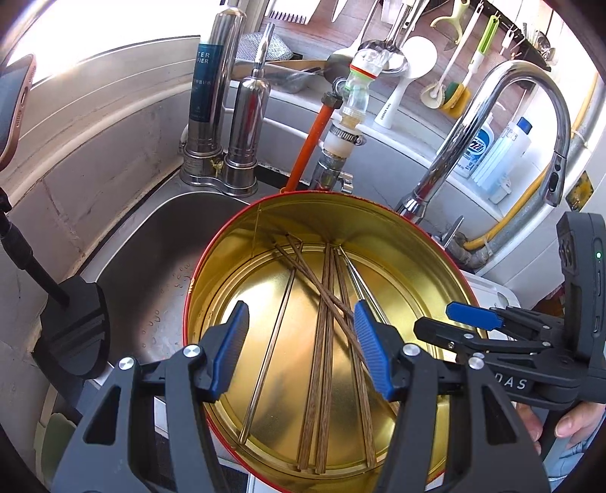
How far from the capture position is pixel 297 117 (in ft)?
1.206

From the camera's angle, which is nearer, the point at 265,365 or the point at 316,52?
the point at 265,365

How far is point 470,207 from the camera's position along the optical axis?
377mm

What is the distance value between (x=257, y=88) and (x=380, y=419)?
1.321ft

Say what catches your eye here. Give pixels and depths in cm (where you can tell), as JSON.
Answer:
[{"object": "steel sink basin", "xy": [152, 258], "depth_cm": 28.7}, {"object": "water filter", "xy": [212, 95]}]

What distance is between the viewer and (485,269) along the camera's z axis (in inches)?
15.90

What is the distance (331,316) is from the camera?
0.227 metres

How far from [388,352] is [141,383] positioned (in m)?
0.093

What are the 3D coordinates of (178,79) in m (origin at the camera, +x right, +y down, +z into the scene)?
(-0.210, -0.290, 0.278)

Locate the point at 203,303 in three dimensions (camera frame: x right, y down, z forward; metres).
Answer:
(-0.089, 0.050, 0.196)

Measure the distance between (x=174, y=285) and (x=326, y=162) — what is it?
284mm

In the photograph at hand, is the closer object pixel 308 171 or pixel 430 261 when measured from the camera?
pixel 430 261

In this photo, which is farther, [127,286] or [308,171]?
[308,171]

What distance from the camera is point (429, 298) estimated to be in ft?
0.846

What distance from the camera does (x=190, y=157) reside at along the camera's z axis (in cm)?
32.5

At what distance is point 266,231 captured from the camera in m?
0.233

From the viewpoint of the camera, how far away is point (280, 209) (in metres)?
0.216

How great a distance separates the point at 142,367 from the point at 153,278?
274 mm
